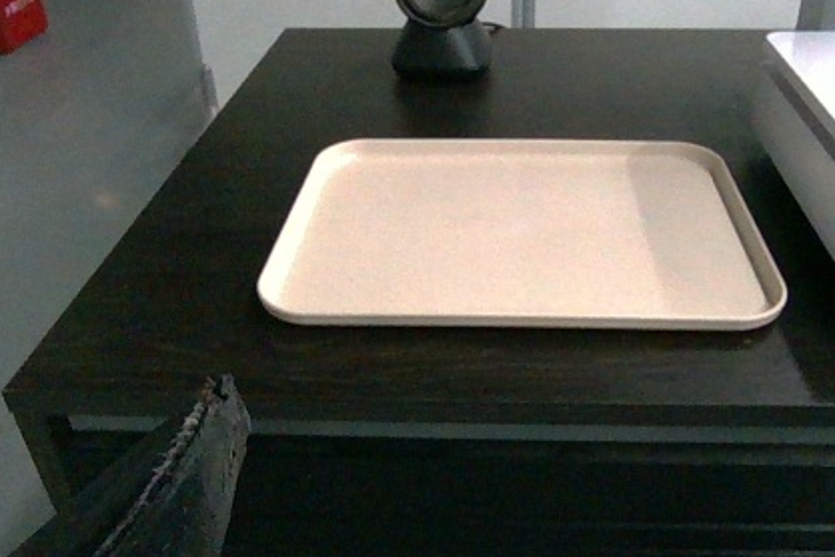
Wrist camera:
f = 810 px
Question: how far do I still have to push forward to be even with the matt beige tray
I need it in millimetres. Roughly is fine. Number only.
Answer: 379

Question: Does the matt beige tray sit on the left-hand side of the gripper in this picture? Write 1 for yes and 0 for no.
Answer: 1

